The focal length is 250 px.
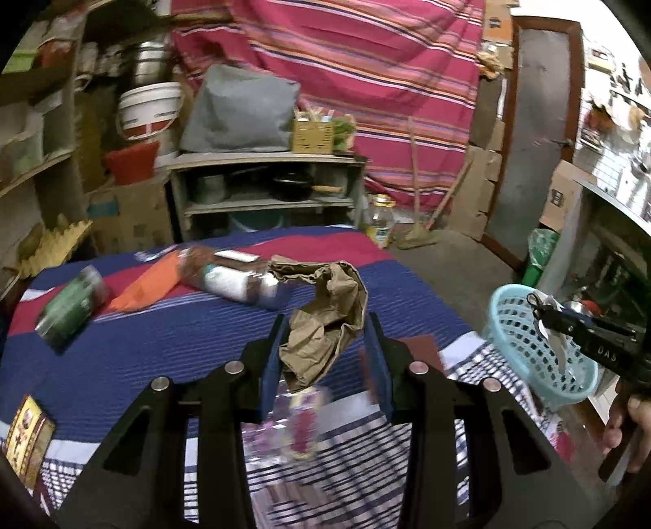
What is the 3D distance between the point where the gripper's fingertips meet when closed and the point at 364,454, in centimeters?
13.2

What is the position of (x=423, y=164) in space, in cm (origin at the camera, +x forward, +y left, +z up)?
(145.9, -63.7, 61.3)

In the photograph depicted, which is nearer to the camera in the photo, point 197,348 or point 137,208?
point 197,348

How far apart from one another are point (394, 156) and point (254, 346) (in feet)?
4.972

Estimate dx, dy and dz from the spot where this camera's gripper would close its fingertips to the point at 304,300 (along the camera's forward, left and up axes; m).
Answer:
(0.179, 0.025, -0.016)

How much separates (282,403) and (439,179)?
172.3 centimetres

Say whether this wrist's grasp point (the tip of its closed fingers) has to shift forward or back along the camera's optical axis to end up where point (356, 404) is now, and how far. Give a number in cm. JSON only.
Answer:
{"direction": "forward", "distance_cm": 7.1}

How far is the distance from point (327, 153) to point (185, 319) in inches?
32.46

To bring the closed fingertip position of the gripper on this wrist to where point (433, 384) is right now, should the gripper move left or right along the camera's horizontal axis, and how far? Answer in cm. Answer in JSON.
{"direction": "right", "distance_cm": 3.2}

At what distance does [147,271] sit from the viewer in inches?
12.07

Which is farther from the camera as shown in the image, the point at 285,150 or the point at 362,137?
the point at 362,137

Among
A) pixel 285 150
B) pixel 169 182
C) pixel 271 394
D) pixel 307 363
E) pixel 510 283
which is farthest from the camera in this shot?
pixel 510 283

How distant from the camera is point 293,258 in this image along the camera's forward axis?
373 mm

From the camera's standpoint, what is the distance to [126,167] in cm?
62.7

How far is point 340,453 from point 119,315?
0.309m

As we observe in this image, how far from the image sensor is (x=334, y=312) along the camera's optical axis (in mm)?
121

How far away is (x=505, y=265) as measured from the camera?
4.681 ft

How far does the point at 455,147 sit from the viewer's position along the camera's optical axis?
1.437 meters

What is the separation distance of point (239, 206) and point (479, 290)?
126.9 centimetres

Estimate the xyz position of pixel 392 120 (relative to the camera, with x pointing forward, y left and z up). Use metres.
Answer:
(1.276, -0.396, 0.814)

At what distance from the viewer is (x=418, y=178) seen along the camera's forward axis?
1488 mm

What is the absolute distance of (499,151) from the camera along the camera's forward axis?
1.326 metres

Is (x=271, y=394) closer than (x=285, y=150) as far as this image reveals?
Yes

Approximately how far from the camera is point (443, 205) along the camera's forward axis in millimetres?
1586

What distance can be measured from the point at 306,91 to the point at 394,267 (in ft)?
3.535

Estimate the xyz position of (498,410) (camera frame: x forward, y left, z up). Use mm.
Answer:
(48, -48, -42)

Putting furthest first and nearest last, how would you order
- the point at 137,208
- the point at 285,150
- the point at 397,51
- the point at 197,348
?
1. the point at 397,51
2. the point at 285,150
3. the point at 137,208
4. the point at 197,348
